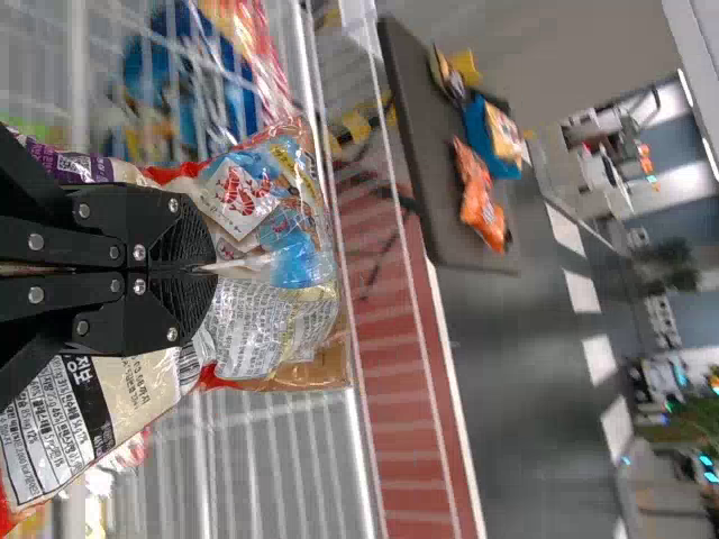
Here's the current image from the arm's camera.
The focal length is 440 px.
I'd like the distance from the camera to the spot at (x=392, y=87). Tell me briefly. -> Around 4.1 ft.
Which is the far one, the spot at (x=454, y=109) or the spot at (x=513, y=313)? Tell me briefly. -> Looks like the spot at (x=513, y=313).
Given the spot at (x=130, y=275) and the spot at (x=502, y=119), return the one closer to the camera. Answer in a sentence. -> The spot at (x=130, y=275) is nearer the lens.
